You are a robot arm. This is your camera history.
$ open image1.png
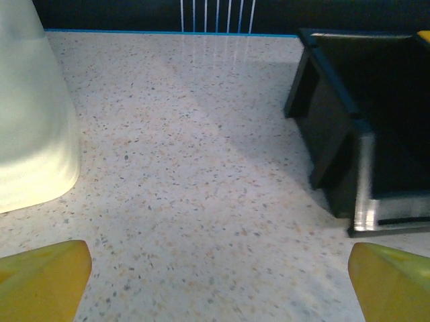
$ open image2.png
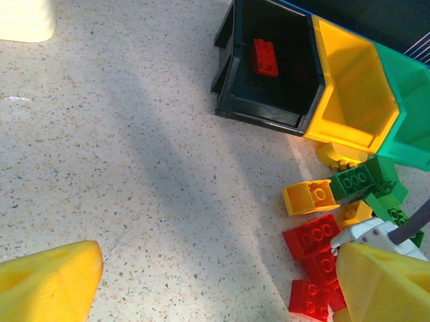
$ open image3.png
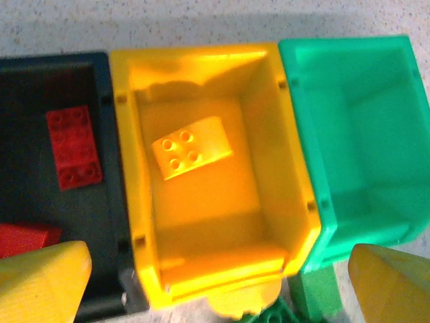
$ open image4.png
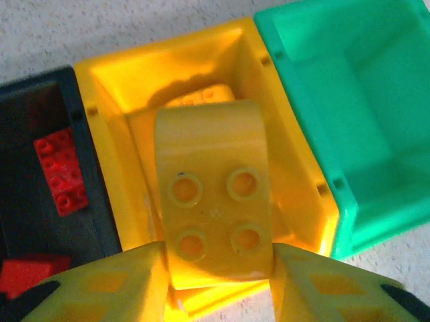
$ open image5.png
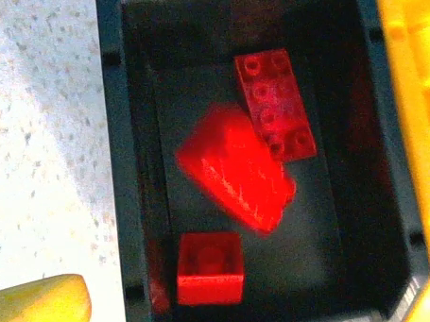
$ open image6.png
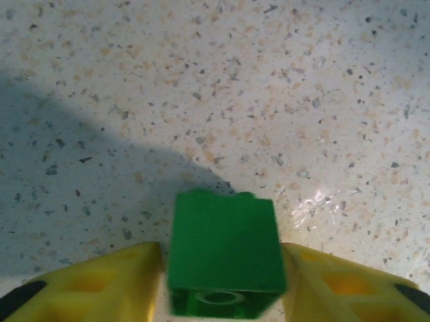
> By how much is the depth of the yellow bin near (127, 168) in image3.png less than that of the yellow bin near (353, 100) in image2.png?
10.0 inches
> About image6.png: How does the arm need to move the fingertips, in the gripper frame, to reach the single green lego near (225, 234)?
0.1 inches to the right, 0.8 inches up and 0.4 inches back
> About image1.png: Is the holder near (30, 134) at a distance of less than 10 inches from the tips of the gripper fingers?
Yes
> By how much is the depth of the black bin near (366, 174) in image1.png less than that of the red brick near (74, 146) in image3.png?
2.1 inches
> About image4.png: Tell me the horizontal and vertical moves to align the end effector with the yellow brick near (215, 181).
0.0 inches to the left and 1.3 inches up
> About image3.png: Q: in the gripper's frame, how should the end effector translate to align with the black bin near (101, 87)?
2.9 inches to the left and 1.6 inches up
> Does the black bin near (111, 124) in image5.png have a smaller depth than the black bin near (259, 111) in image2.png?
Yes
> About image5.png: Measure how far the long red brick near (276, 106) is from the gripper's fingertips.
Approx. 5.1 inches
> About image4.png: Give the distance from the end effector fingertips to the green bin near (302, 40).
Approx. 7.5 inches
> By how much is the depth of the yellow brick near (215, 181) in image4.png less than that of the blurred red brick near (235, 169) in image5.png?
3.8 inches
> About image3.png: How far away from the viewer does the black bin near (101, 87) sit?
Approx. 6.5 inches
